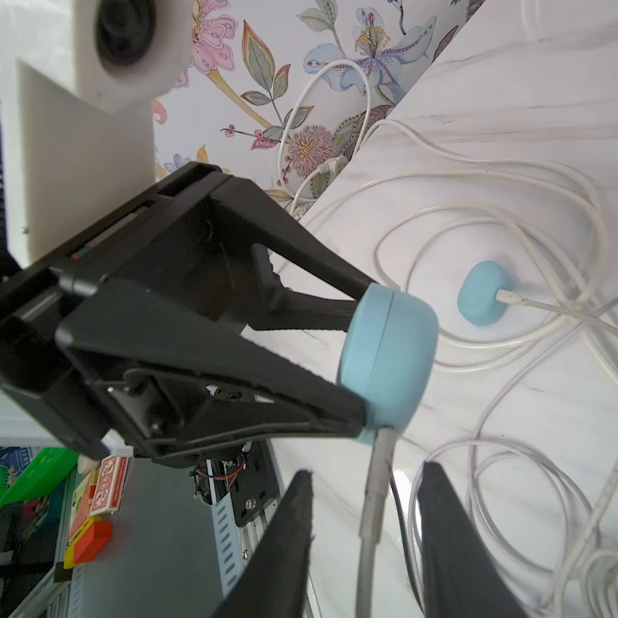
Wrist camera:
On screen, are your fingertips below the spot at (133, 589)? no
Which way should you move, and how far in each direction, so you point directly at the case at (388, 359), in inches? right 0.4 inches, up 1.2 inches
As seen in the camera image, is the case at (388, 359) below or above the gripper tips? above
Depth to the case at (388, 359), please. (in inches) 3.8 inches
